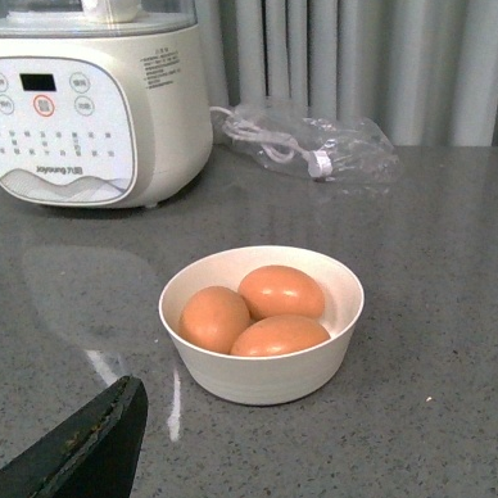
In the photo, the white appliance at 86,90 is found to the left of the gripper.
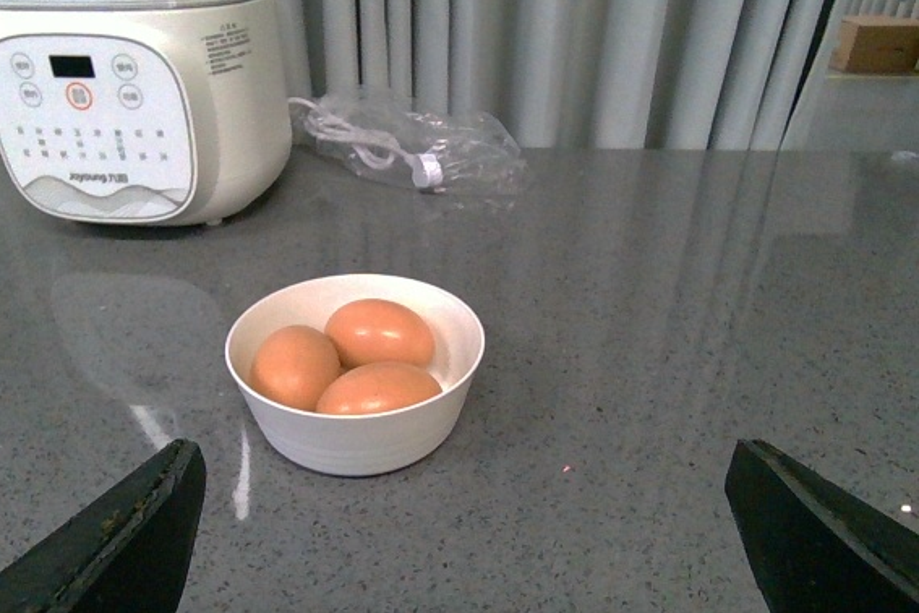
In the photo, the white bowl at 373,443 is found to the left of the gripper.
